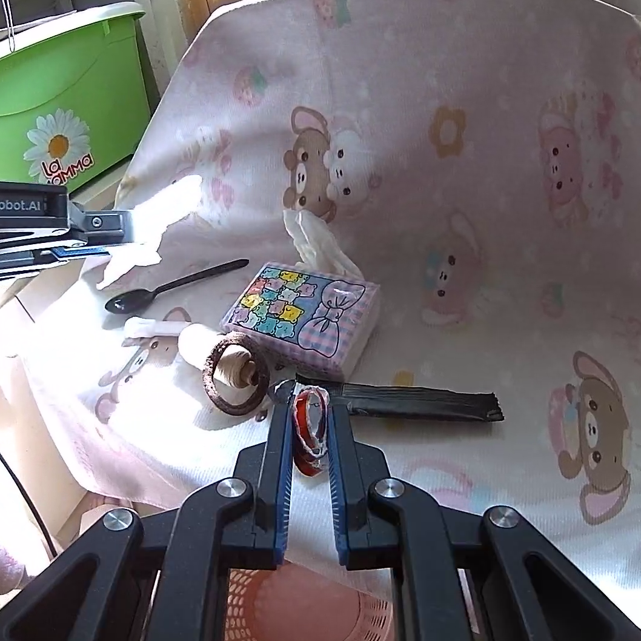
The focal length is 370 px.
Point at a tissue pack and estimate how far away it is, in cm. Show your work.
Position in the image: (314, 319)
Endpoints: (281, 359), (322, 273)
Apparent size = √((322 − 281)² + (359 − 273)²) = 95 px
Real size ≈ 5.2 cm
Depth = focal length × real size ÷ apparent size = 370 × 5.2 ÷ 95 = 20.3 cm
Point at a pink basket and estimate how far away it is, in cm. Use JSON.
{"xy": [301, 634], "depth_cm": 39.2}
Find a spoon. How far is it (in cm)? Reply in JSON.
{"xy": [129, 303], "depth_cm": 26.2}
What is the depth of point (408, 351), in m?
0.20
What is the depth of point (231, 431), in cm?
18.1
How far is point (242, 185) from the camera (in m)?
0.24
